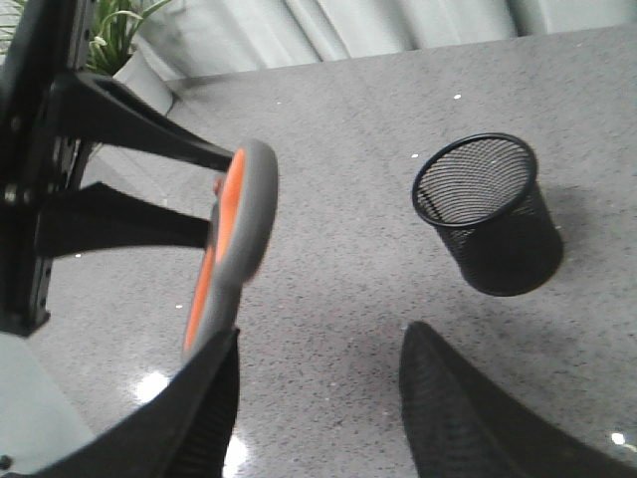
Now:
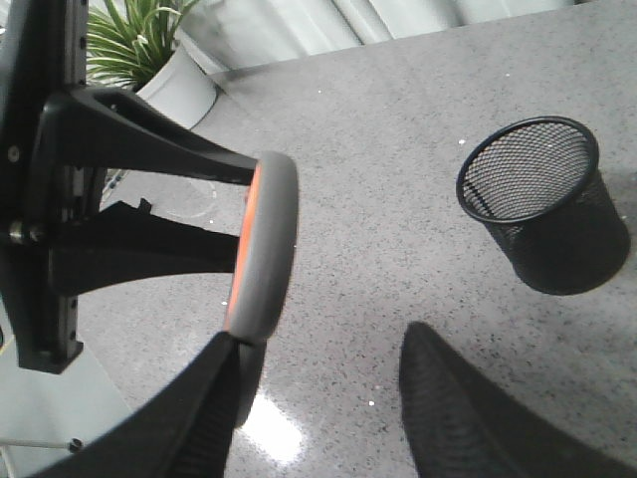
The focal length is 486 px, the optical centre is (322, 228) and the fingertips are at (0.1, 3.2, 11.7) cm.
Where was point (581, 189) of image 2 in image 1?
[522, 199]
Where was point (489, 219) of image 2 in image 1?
[441, 223]
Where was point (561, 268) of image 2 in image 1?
[504, 271]
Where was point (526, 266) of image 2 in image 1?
[472, 269]
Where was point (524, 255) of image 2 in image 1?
[470, 258]
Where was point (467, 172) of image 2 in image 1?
[421, 181]
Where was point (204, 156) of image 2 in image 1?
[188, 142]
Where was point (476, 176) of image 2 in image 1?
[429, 185]
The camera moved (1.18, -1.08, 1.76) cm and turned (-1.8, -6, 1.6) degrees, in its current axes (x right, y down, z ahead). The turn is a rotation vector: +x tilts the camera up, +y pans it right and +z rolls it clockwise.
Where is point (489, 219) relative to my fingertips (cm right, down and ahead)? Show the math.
In image 1: (441, 223)
Lens distortion: small
With the camera's turn undone = (441, 223) rotated by (1.8, 6, -1.6) degrees = (496, 203)
Parallax in y = 203 - 219 = -16 px
Pixels from centre = 203 - 228 = -25 px
Depth = (focal length × move down - pixels from centre × move ahead) / parallax = (486 × (-1.08) - (-25) × 1.76) / (-16) = (-524.88 - (-44)) / (-16) = -480.88 / (-16) = 30.1 cm
Right of the camera = (x - centre x) × depth / focal length = (489 - 322) × 30.1 / 486 = 10.3 cm
Down from the camera = (y - centre y) × depth / focal length = (219 - 228) × 30.1 / 486 = -0.6 cm
From the fingertips = (right, down, depth) - fingertips = (10.3, -0.6, 30.1) - (0.1, 3.2, 11.7) = (10.2, -3.8, 18.4) cm
Is that point where the fingertips would close? no
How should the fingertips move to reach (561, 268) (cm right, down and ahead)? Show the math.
In image 1: (504, 271)
Lens distortion: small
With the camera's turn undone = (504, 271) rotated by (1.8, 6, -1.6) degrees = (565, 251)
Parallax in y = 251 - 268 = -17 px
Pixels from centre = 251 - 228 = 23 px
Depth = (focal length × move down - pixels from centre × move ahead) / parallax = (486 × (-1.08) - 23 × 1.76) / (-17) = (-524.88 - 40.48) / (-17) = -565.36 / (-17) = 33.3 cm
Right of the camera ≈ 16.2 cm
Down from the camera ≈ 2.7 cm
From the fingertips = (right, down, depth) - fingertips = (16.2, 2.7, 33.3) - (0.1, 3.2, 11.7) = (16.1, -0.5, 21.6) cm
Is that point where the fingertips would close? no
